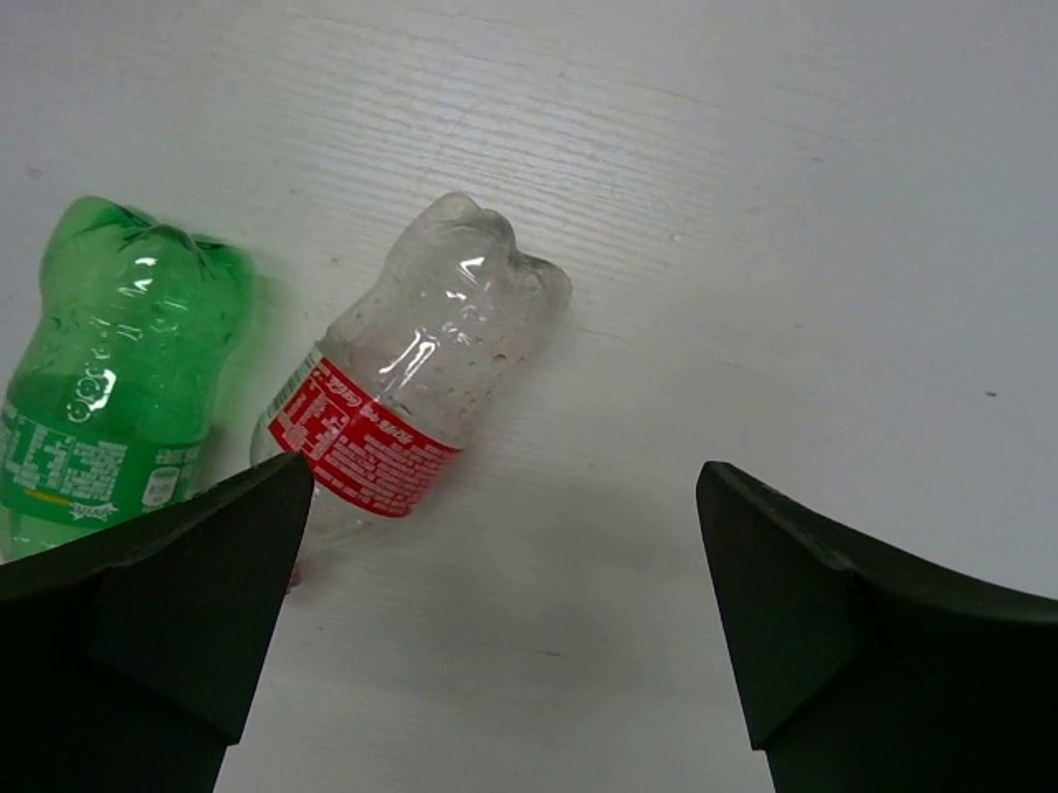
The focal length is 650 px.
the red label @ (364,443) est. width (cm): 3.0
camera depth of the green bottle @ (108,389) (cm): 20.5
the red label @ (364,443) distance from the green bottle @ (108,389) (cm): 8.6
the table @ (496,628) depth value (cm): 26.7
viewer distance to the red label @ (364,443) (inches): 7.8
